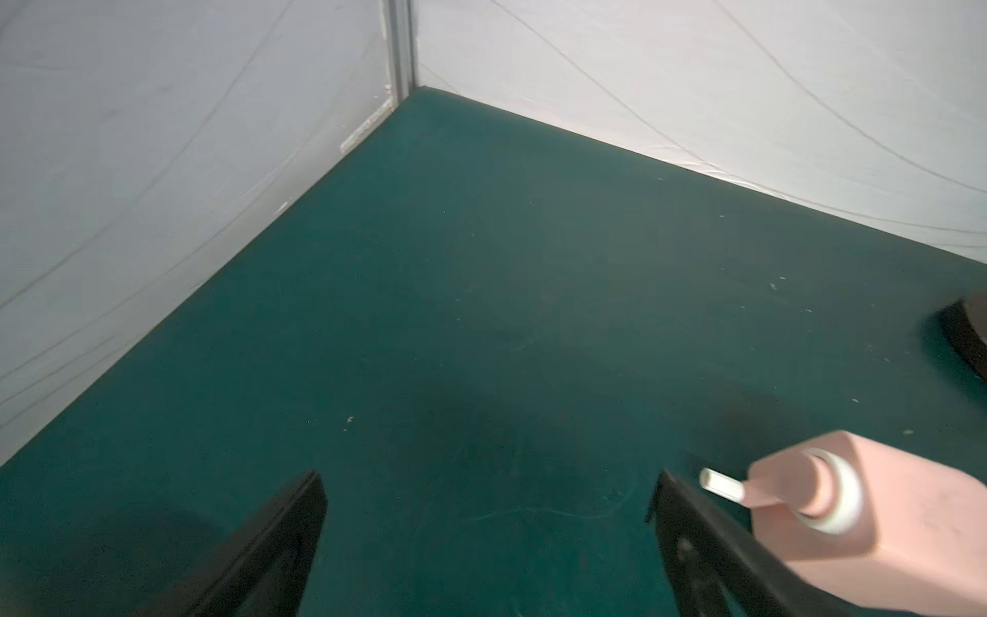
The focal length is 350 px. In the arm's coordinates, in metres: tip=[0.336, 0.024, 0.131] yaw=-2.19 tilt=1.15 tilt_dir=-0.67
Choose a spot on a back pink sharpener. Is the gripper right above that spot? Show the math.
Back pink sharpener: at (881, 512)
Going straight down, the gripper lands at: (467, 548)
Gap right in the picture ~ 0.173 m
Gap up in the picture ~ 0.005 m
Picture right, in the arm's axes = (cos(yaw), sin(yaw)) = (cos(-2.19), sin(-2.19)) = (-0.580, -0.814)
Picture up, in the arm's axes = (-sin(yaw), cos(yaw)) = (0.814, -0.580)
Move = gap right * picture right + gap up * picture up = 0.173 * (-0.580, -0.814) + 0.005 * (0.814, -0.580) = (-0.096, -0.144) m
New position = tip + move = (0.336, 0.024) + (-0.096, -0.144) = (0.240, -0.120) m
Length of the move = sqrt((-0.096)**2 + (-0.144)**2) = 0.173 m
Lined up (within 0.02 m)? 0.173 >= 0.02, so no
